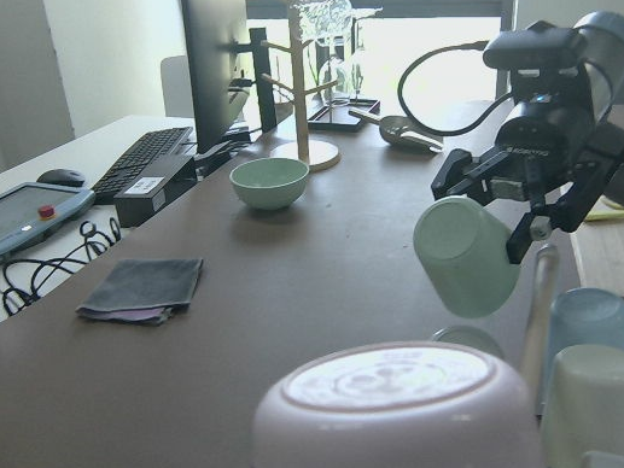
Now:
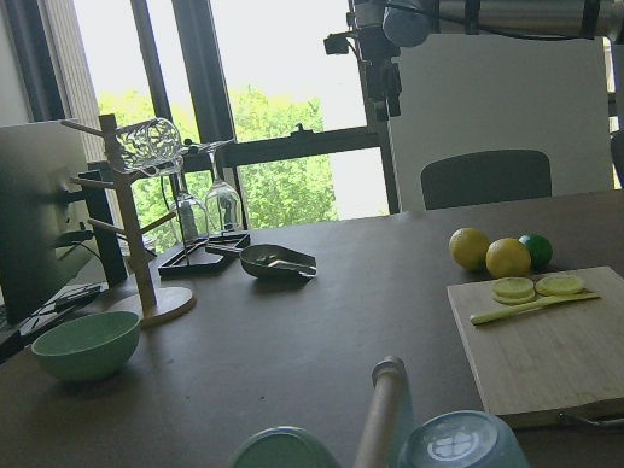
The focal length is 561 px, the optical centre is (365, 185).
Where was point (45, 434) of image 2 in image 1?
[247, 242]
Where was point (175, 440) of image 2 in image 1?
[344, 264]
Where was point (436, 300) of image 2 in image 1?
hidden
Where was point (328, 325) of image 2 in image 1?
hidden
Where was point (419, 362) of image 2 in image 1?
hidden
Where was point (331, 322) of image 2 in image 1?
hidden
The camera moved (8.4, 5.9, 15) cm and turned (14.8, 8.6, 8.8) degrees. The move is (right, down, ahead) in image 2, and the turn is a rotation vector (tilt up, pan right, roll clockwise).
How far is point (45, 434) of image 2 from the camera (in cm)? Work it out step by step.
In image 1: (247, 242)
Lens distortion: small
With the camera's turn undone = (247, 242) rotated by (-14.8, -8.6, -8.8) degrees = (167, 429)
Shift in x = 167 - 45 = 122 px
Pixels from centre = 167 - 365 = -198 px
Depth = (focal length · move right - pixels from centre · move ahead) / shift = (561 · 8.4 - (-198) · 15) / 122 = (4712.4 - (-2970)) / 122 = 7682.4 / 122 = 63.0 cm
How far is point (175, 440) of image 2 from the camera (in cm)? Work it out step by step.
In image 1: (344, 264)
Lens distortion: small
With the camera's turn undone = (344, 264) rotated by (-14.8, -8.6, -8.8) degrees = (279, 433)
Shift in x = 279 - 175 = 104 px
Pixels from centre = 279 - 365 = -86 px
Depth = (focal length · move right - pixels from centre · move ahead) / shift = (561 · 8.4 - (-86) · 15) / 104 = (4712.4 - (-1290)) / 104 = 6002.4 / 104 = 57.7 cm
